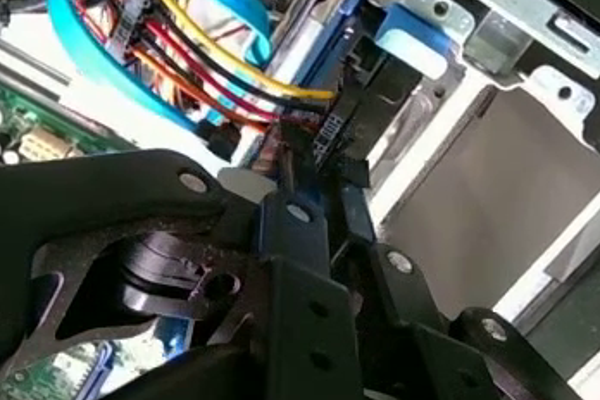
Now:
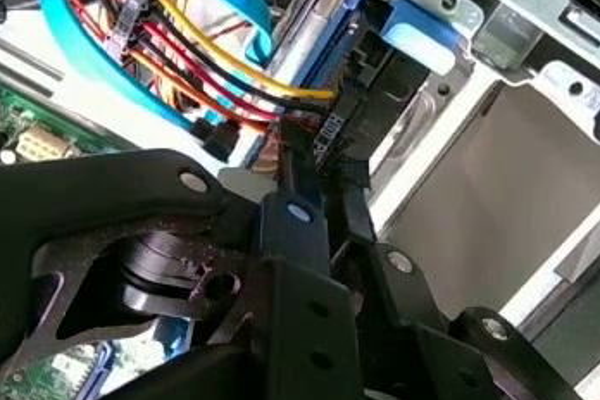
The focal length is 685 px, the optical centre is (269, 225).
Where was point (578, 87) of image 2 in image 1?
[567, 91]
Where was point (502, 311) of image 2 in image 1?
[498, 309]
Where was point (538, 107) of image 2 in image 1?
[531, 109]
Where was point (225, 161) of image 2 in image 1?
[227, 160]
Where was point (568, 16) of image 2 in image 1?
[556, 23]
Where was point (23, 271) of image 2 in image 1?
on the gripper
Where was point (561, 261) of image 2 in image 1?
[551, 260]
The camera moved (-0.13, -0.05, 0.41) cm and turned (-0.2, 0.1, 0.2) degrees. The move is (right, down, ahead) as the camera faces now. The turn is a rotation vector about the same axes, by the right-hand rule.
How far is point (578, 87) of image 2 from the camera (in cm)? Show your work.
Match in image 1: (567, 91)
Lens distortion: small
Corrected for the turn = (567, 91) rotated by (0.2, -0.1, -0.2) degrees = (565, 88)
Shift in x = 565 - 578 = -13 px
Pixels from centre = 565 - 269 = 296 px
Depth = (focal length * move right - pixels from centre * move ahead) / shift = (685 * (-0.13) - 296 * 0.41) / (-13) = (-89.05 - 121.36) / (-13) = -210.41 / (-13) = 16.2 cm
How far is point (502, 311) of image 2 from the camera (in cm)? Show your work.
Match in image 1: (498, 309)
Lens distortion: small
Corrected for the turn = (498, 309) rotated by (0.2, -0.1, -0.2) degrees = (497, 306)
Shift in x = 497 - 502 = -5 px, too small to triangulate
Depth ≈ 17.3 cm
